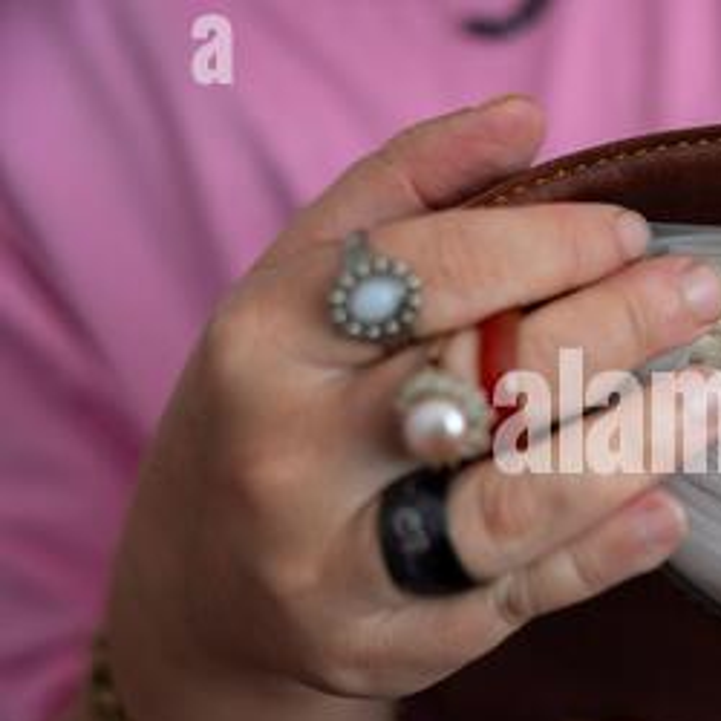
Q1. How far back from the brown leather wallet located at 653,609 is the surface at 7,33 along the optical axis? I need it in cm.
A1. 8.8 centimeters.

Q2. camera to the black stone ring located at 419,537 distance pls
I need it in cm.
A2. The depth is 40.1 centimeters.

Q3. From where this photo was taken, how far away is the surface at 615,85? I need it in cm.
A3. Approximately 55.9 centimeters.

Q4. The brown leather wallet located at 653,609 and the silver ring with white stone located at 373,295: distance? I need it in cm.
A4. Close to 10.9 centimeters.

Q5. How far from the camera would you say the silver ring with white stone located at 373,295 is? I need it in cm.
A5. Approximately 38.9 centimeters.

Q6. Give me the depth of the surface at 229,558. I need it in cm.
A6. Roughly 42.7 centimeters.

